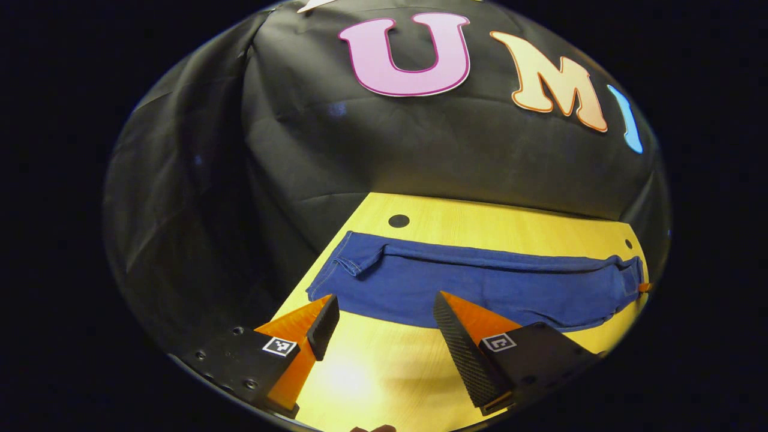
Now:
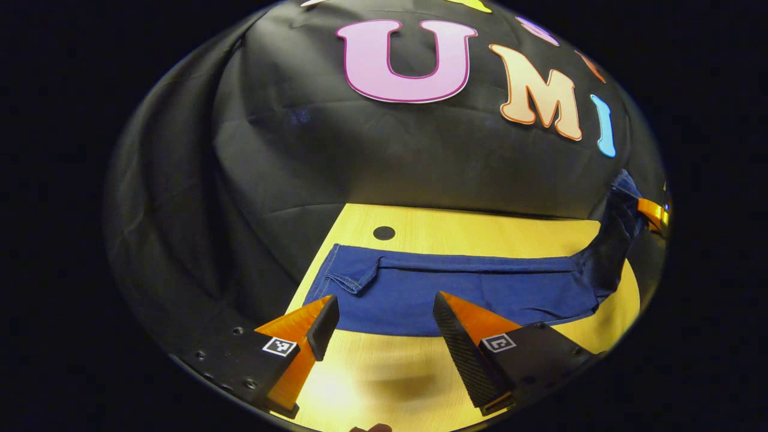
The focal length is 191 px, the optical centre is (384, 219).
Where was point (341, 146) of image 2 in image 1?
[360, 139]
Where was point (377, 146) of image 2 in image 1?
[392, 139]
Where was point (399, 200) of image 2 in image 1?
[418, 190]
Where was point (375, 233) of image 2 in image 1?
[390, 220]
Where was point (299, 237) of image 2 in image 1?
[327, 223]
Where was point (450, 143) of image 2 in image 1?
[462, 134]
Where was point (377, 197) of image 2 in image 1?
[397, 187]
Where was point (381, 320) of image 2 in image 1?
[377, 303]
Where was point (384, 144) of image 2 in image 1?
[399, 137]
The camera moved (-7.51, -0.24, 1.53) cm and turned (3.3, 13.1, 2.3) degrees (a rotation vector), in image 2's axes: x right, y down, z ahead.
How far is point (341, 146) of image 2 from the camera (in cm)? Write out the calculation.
Match in image 1: (360, 139)
Lens distortion: too large to triangulate
Estimated depth: about 45.6 cm
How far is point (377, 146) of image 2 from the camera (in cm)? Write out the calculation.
Match in image 1: (392, 139)
Lens distortion: too large to triangulate
Estimated depth: about 44.5 cm
